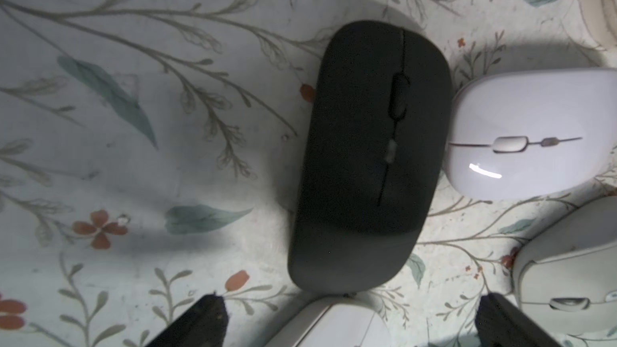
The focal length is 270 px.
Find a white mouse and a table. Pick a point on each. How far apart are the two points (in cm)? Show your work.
White mouse: pixel (532, 136), depth ≈ 11.8 cm
Table: pixel (110, 164), depth ≈ 9.3 cm
Offset in the image plane ≈ 16.4 cm
Depth offset = 11.8 - 9.3 = 2.5 cm
Distance = √(offset in the image plane² + depth offset²) = √(16.4² + 2.5²) = 16.6 cm
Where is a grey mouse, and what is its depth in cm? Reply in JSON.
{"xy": [582, 264], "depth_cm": 15.0}
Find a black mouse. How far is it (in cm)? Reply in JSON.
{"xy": [374, 156], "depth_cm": 9.8}
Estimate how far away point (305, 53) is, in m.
0.102
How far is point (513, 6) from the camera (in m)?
0.122
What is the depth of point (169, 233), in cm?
10.6
